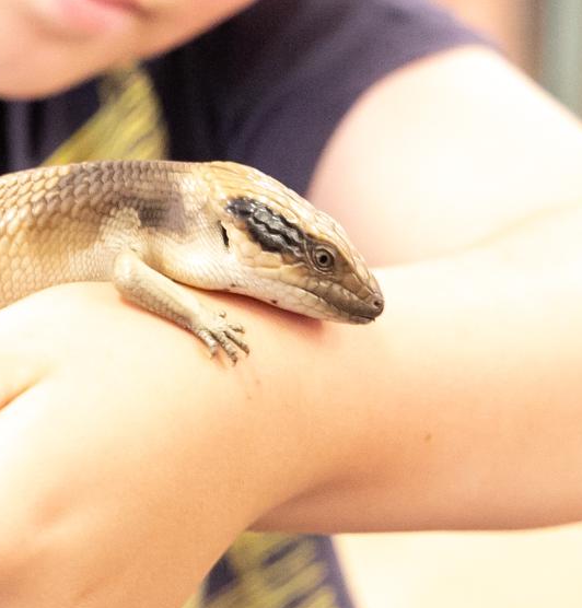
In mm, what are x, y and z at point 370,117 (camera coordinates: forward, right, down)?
(700, 37, -87)

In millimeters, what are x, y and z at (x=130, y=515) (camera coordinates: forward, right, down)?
(355, -37, 49)

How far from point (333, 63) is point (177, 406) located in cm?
39

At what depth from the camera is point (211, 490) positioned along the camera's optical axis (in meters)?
0.37

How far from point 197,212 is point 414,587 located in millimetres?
1250

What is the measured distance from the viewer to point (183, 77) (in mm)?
677

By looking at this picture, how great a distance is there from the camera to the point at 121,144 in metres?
0.58

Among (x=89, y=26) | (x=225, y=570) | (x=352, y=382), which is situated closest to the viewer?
(x=352, y=382)

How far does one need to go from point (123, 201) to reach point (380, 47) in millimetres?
399

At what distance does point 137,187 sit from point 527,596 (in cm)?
127

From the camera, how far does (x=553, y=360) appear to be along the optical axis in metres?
0.53

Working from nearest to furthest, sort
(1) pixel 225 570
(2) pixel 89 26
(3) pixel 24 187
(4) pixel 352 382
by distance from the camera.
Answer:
1. (3) pixel 24 187
2. (4) pixel 352 382
3. (2) pixel 89 26
4. (1) pixel 225 570

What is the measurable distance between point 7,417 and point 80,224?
46 mm

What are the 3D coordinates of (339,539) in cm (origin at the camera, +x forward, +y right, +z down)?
(82, 3, 13)

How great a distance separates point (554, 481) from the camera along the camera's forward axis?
0.54m

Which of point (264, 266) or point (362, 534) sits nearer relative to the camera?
point (264, 266)

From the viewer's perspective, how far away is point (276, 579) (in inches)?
28.0

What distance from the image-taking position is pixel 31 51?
1.68 ft

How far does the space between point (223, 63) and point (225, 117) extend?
4 cm

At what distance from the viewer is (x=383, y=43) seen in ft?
2.37

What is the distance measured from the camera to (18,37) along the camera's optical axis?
505mm

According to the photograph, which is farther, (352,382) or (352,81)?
(352,81)

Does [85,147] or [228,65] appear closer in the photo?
[85,147]
